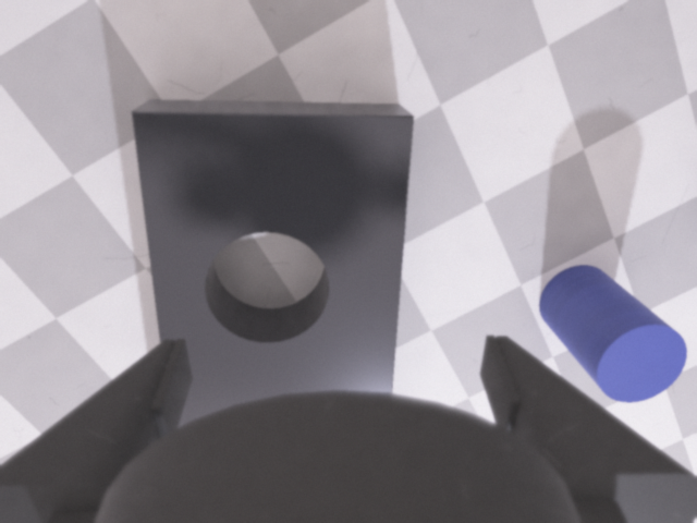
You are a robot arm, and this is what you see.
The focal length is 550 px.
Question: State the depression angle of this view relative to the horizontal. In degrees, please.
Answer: 65°

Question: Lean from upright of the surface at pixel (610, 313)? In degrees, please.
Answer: 0°

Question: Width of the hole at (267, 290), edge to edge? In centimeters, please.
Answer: 4.4 cm

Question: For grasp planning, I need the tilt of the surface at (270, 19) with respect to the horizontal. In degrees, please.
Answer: 0°

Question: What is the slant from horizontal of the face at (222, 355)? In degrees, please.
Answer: 0°

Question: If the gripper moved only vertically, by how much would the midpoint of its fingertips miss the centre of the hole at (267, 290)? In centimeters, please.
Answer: 2.2 cm

